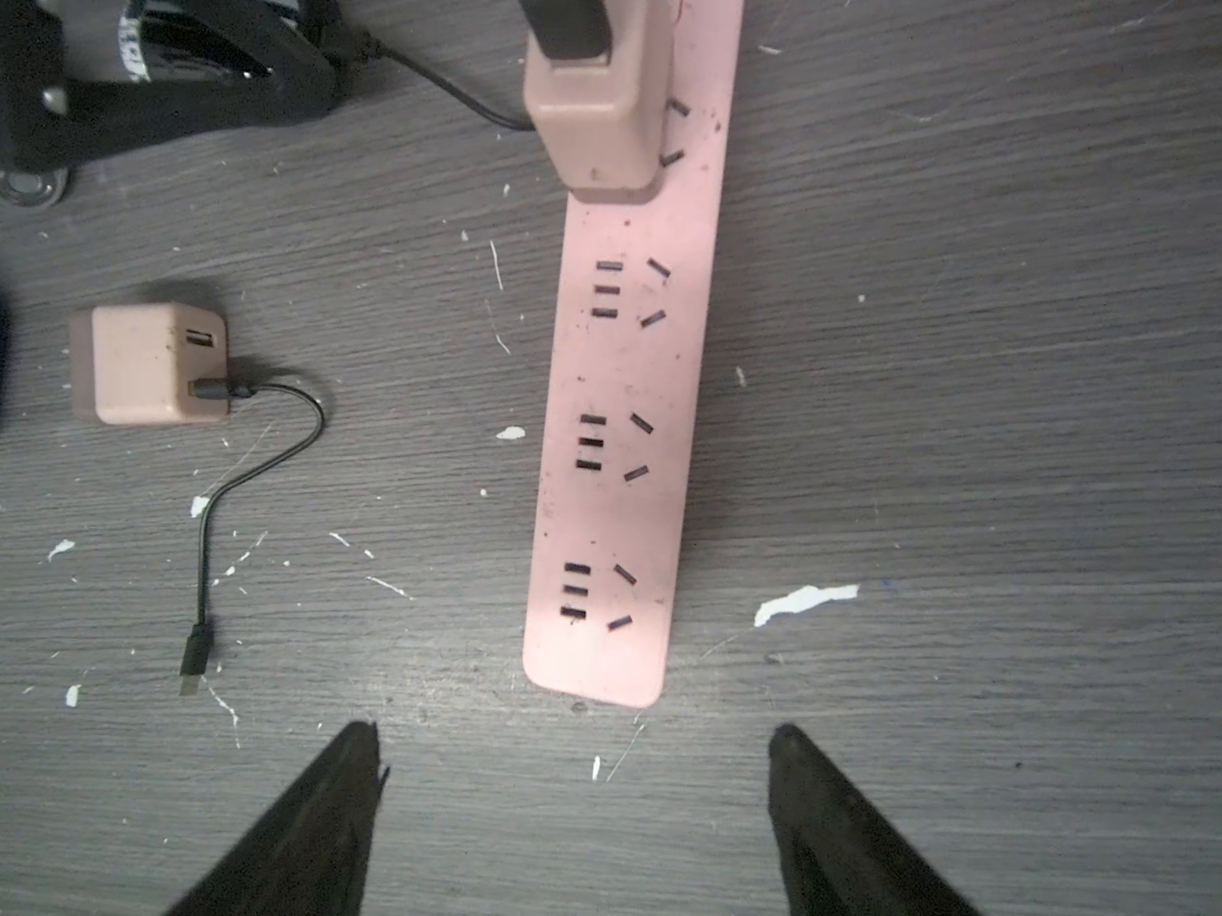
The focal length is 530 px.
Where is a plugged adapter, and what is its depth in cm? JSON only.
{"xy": [143, 351], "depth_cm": 18.5}
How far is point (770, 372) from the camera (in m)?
0.17
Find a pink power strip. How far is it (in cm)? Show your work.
Pixel: (636, 259)
Edges: (556, 324), (703, 341)
Size in the image = √((703 − 556)² + (341 − 324)²) = 148 px
True size ≈ 4.3 cm
Distance from the camera = focal length × true size / size in the image = 530 × 4.3 / 148 = 15.4 cm
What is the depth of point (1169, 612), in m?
0.15
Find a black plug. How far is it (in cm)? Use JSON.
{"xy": [201, 638], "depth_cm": 21.6}
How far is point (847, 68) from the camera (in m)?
0.17
